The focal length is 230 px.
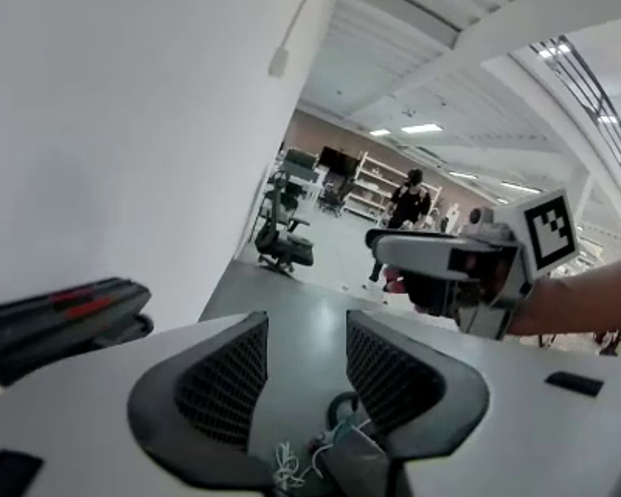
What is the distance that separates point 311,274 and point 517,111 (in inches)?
120.14

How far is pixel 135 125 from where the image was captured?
0.781ft

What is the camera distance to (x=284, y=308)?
5.973ft

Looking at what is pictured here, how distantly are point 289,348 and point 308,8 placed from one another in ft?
6.159

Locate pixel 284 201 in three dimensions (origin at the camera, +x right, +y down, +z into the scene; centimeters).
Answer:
(-33.6, -61.2, 299.9)

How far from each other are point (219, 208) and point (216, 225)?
9.4 centimetres

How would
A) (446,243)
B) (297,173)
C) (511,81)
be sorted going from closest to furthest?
(446,243), (511,81), (297,173)

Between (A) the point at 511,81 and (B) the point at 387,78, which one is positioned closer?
(A) the point at 511,81

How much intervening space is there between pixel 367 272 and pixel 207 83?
363.7 cm

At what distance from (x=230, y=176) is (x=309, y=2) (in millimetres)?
867

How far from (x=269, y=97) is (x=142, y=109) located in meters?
0.865

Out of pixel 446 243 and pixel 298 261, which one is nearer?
pixel 446 243

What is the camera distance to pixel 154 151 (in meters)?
0.310

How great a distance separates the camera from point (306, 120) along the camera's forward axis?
19.461 feet

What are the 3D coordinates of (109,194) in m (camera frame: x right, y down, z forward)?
(-0.269, -0.059, 0.250)

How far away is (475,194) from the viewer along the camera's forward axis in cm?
632.5

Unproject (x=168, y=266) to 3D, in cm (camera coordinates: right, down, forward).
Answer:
(-37.7, 5.9, 58.0)

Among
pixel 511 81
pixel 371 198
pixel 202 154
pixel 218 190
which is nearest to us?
pixel 202 154

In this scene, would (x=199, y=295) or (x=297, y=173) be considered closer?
(x=199, y=295)

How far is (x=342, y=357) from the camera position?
159.2cm

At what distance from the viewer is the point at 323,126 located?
5986mm

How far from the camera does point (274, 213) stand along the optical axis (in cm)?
209.2

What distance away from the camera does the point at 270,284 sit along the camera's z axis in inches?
78.91
